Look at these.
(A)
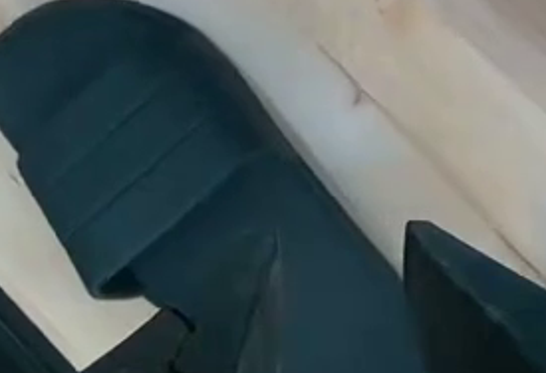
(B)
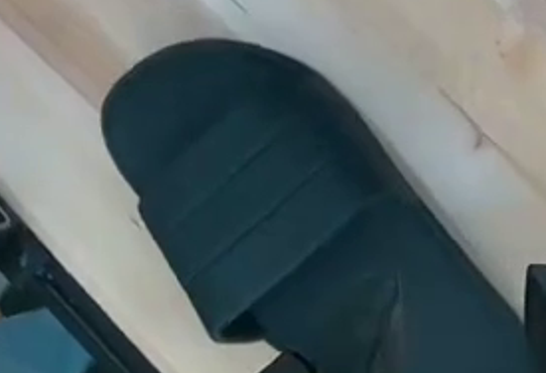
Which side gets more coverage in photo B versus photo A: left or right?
left
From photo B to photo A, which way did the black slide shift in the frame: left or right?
left
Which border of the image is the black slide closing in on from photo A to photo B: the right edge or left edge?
right edge
